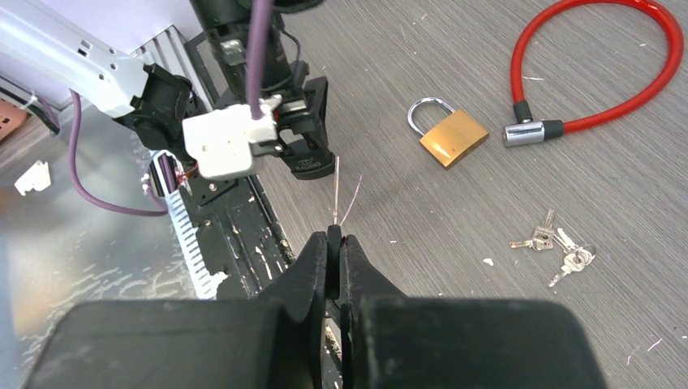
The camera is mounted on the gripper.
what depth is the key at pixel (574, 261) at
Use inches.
13.9 inches or so.
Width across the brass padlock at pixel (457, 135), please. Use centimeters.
Around 6.4 centimeters across.
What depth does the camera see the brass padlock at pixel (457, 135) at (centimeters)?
I'd estimate 42.3 centimeters.
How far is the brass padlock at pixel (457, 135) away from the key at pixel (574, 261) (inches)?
They're about 7.2 inches apart.
